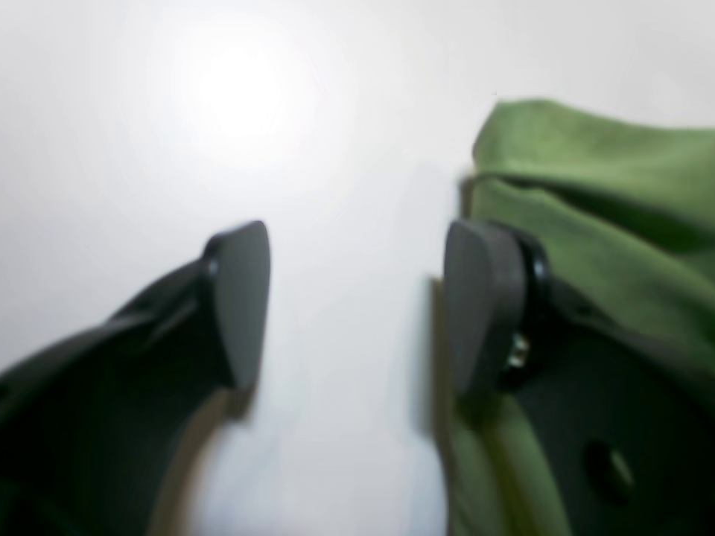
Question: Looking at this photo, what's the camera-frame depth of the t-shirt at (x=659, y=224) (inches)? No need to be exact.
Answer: 5 in

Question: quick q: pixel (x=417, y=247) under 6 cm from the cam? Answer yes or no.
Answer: no

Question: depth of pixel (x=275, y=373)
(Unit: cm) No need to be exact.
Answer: 12 cm

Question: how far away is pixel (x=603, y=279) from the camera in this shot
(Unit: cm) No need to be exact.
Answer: 12 cm

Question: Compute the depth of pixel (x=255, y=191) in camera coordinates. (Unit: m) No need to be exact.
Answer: 0.12 m

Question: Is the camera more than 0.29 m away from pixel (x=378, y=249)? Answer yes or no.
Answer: no

